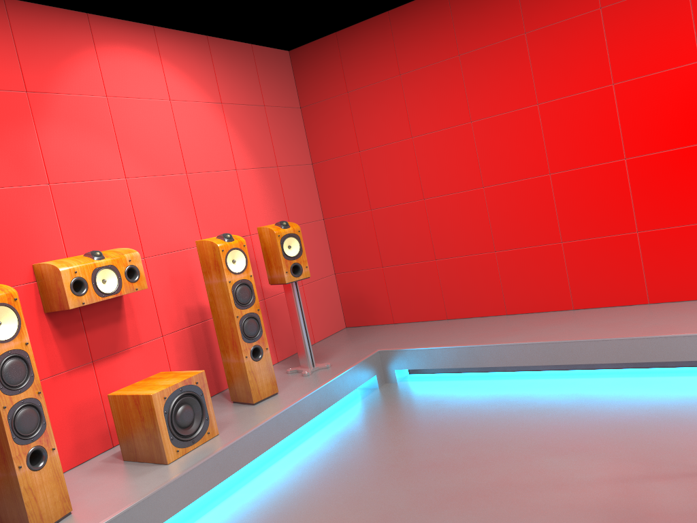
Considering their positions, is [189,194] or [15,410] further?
[189,194]

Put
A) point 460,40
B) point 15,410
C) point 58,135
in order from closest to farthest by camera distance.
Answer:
point 15,410, point 58,135, point 460,40

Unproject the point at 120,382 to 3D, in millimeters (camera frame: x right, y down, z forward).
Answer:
(-1314, 697, 3483)

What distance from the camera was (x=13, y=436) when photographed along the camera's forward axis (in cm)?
241

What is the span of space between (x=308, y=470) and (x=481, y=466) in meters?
0.91

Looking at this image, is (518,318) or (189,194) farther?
(518,318)

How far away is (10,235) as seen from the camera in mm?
3061

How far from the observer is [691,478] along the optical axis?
7.72ft

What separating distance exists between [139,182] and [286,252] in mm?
1031

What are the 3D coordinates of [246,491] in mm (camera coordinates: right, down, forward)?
(-520, 1166, 3063)

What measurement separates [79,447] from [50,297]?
824mm

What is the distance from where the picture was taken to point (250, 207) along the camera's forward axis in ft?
15.1

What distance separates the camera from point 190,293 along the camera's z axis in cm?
401

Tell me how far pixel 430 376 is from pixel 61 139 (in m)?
2.84

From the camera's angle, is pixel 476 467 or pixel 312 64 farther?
pixel 312 64

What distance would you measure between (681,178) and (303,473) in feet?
9.79

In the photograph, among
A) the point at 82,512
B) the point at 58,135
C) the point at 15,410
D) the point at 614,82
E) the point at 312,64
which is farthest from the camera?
the point at 312,64

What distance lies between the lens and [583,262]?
4298mm

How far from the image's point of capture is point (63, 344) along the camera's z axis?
127 inches

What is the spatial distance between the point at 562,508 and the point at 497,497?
28cm

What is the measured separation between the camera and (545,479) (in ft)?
8.45

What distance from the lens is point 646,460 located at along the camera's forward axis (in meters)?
2.56

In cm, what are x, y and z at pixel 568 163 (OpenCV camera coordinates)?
(154, -69, 424)
